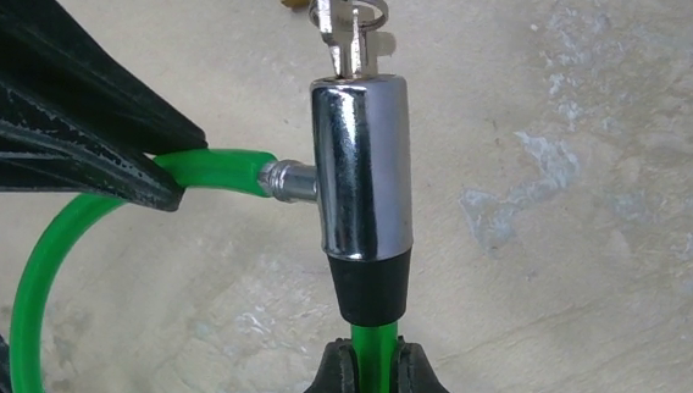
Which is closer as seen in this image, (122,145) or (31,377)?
(122,145)

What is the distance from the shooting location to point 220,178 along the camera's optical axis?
16.0 cm

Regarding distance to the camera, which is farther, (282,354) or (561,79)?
(282,354)

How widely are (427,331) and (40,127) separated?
0.581 feet

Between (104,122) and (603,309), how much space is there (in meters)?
0.202

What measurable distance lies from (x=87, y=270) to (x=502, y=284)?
24.7cm

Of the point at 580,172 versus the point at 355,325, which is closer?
the point at 355,325

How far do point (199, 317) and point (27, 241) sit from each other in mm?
140

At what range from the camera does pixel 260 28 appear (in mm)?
298

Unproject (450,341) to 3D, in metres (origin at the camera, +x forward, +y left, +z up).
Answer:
(0.242, -0.049, -0.068)

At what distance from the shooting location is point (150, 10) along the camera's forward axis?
32.8 centimetres

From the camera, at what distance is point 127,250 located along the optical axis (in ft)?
1.049

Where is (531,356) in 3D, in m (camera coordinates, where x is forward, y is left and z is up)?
(0.228, -0.083, -0.072)

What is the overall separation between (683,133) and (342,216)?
0.570ft

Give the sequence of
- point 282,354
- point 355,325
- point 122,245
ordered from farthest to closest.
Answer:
point 122,245 → point 282,354 → point 355,325

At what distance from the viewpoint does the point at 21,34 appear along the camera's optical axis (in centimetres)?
13.6

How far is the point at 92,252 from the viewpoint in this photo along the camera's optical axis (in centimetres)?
33.0

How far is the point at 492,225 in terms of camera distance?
24.0 centimetres

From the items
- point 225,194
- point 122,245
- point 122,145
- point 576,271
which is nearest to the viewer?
point 122,145

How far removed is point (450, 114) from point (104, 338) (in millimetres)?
241

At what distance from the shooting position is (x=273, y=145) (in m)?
0.288

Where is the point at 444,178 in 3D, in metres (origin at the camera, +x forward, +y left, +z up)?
(0.251, -0.047, 0.008)

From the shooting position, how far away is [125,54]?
33.3 centimetres
